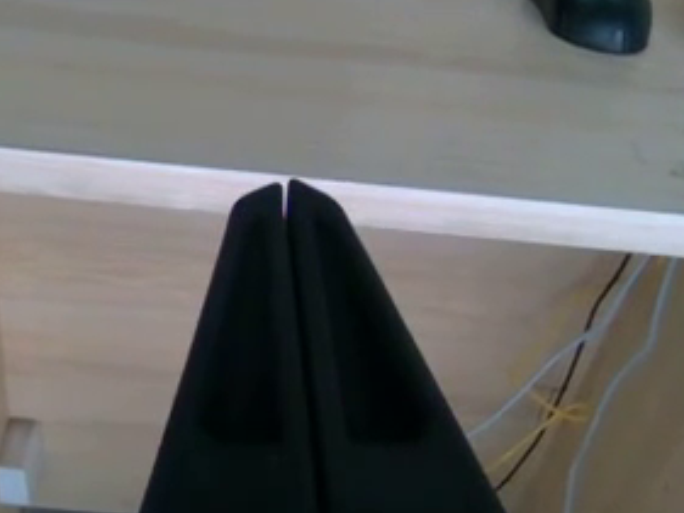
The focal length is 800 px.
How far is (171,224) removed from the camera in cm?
84.0

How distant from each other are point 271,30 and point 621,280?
63.5cm

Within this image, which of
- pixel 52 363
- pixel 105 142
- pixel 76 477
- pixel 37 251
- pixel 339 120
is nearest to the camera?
pixel 105 142

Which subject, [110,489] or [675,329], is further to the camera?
[110,489]

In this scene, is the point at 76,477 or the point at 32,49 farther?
the point at 76,477

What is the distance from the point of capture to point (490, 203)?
11.60 inches

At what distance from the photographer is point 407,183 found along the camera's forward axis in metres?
0.292

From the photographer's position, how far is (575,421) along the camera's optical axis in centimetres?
102.5

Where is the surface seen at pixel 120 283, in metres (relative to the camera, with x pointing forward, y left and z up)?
(0.875, 0.251, -0.032)

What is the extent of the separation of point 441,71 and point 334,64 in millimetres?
49

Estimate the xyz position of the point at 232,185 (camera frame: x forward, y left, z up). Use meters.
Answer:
(0.280, 0.040, 0.024)

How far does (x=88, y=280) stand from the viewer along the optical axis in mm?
865

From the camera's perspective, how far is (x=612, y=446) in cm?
96.0

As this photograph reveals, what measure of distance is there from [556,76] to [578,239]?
0.114m

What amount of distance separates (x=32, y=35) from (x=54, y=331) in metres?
0.629

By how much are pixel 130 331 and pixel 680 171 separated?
71.0cm

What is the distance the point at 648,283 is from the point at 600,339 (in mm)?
109

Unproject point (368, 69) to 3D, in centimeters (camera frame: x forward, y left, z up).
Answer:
(36.3, -0.9, 8.2)

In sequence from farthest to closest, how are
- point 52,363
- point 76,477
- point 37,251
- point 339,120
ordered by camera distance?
point 76,477, point 52,363, point 37,251, point 339,120

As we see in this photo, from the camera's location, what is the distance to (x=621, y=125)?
359 mm

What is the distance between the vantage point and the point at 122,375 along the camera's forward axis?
3.161 feet

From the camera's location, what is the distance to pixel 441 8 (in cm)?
43.5
